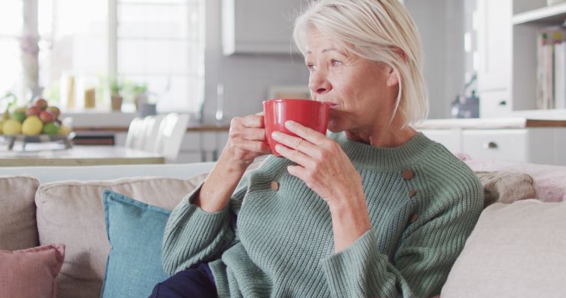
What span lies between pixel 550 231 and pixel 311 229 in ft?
1.36

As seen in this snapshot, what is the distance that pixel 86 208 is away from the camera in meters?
1.68

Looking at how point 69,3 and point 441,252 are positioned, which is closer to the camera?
point 441,252

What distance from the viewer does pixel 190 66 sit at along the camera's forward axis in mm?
6558

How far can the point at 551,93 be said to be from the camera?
358 centimetres

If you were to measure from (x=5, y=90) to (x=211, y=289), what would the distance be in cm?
523

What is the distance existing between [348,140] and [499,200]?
0.94ft

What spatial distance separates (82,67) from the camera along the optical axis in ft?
20.7

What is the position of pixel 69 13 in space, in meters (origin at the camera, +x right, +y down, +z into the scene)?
(-1.73, -1.10, 6.24)

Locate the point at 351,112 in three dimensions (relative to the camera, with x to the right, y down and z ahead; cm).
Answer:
(12, -6, 136)

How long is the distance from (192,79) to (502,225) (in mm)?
5595

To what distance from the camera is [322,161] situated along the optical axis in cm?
116

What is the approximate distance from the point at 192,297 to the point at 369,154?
15.9 inches

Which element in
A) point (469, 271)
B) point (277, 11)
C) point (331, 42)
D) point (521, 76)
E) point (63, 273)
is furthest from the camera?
point (277, 11)

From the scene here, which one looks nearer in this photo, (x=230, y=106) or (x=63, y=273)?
(x=63, y=273)

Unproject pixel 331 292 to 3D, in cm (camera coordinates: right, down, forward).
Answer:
(7, 22, 121)

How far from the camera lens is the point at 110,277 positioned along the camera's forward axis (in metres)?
1.53

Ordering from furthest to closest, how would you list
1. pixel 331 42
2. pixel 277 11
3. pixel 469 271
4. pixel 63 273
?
pixel 277 11 → pixel 63 273 → pixel 331 42 → pixel 469 271

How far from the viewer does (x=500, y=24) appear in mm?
3796

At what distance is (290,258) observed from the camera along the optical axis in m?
1.31

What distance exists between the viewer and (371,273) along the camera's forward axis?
1.18 metres

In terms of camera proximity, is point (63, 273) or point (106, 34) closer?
point (63, 273)

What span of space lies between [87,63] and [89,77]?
0.11 meters
